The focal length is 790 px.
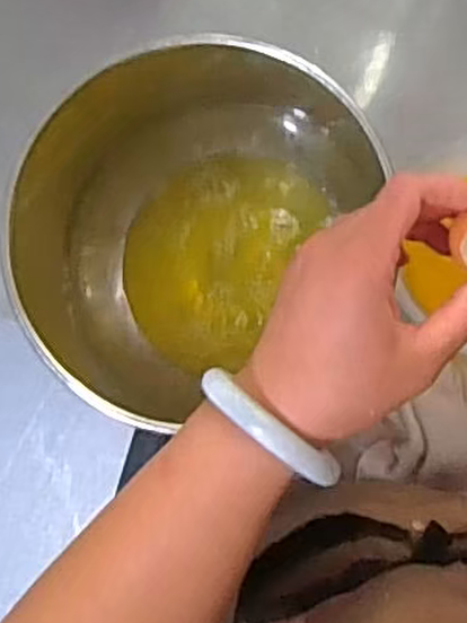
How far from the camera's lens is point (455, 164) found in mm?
615

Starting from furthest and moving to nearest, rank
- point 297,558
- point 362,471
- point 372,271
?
1. point 362,471
2. point 297,558
3. point 372,271

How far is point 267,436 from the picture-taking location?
14.10 inches

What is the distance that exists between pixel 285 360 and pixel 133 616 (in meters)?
0.121

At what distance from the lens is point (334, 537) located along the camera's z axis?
19.39 inches

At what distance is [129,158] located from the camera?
2.007 feet

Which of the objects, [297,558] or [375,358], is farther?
[297,558]

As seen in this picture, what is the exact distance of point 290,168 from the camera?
0.616 metres

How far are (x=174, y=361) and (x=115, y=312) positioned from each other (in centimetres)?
6.0

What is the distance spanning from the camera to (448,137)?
0.626 m

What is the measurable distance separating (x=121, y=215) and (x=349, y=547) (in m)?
0.299

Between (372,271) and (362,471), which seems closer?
(372,271)

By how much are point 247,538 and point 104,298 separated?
28.0 cm

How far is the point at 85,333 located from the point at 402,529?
248 mm

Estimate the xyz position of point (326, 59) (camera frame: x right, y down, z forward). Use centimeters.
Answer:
(8.0, -21.7, 65.0)

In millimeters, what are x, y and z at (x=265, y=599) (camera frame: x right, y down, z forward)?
(21, 164, 484)

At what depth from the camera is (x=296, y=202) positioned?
626mm

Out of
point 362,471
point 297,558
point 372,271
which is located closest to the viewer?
point 372,271

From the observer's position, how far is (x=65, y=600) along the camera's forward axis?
36.2 centimetres

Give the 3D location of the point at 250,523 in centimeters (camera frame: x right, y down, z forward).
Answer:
(0.9, 9.1, 36.3)

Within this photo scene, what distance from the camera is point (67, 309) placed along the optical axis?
1.857 feet

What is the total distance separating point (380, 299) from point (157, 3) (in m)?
0.515
